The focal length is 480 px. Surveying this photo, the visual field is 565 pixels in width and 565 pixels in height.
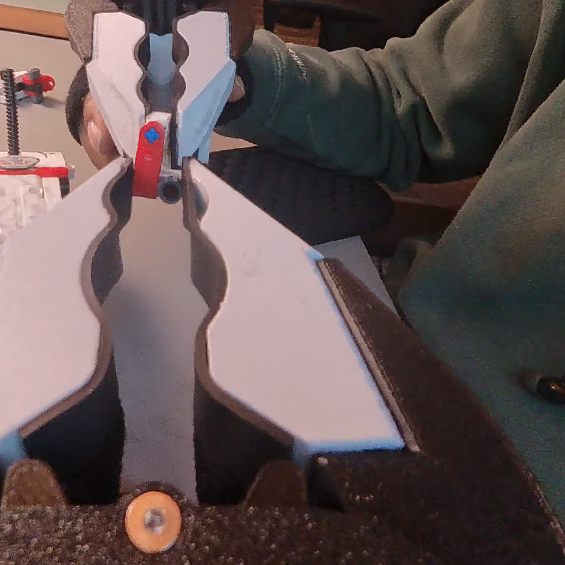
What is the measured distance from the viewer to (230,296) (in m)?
0.089

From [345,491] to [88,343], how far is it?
42 mm

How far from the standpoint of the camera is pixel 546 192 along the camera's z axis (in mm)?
289

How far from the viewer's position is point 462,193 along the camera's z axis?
603 millimetres

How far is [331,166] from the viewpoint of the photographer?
45.2cm

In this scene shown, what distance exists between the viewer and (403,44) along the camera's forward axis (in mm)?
437

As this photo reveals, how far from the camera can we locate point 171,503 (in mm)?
57

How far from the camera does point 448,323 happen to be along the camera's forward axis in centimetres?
32.3

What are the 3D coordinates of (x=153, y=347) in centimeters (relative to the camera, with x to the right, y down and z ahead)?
(-7.8, 3.6, 27.8)

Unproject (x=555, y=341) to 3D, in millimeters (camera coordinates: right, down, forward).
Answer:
(122, 23, 275)

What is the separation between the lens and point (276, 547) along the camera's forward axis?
0.056m

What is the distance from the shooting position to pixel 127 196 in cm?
11.2

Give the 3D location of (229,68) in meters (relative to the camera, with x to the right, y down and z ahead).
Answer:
(-0.024, -0.093, 0.199)
